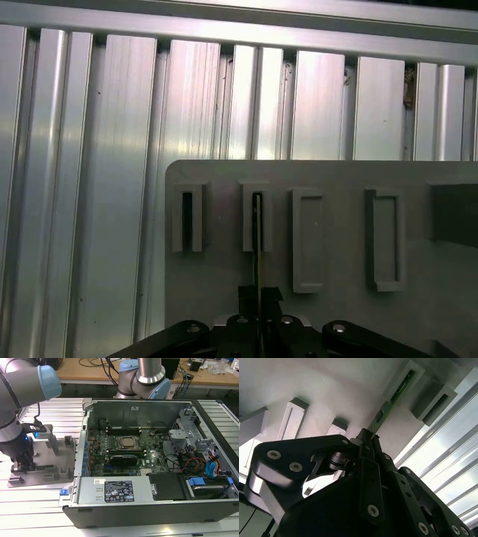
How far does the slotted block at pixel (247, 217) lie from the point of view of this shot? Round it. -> 16cm
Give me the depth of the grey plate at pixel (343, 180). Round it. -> 17cm
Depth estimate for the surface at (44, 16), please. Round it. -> 18cm
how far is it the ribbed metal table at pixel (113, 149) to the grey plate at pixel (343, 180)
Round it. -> 14cm
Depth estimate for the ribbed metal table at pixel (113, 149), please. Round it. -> 18cm
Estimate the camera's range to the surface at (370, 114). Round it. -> 19cm
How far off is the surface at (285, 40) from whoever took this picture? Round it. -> 19cm
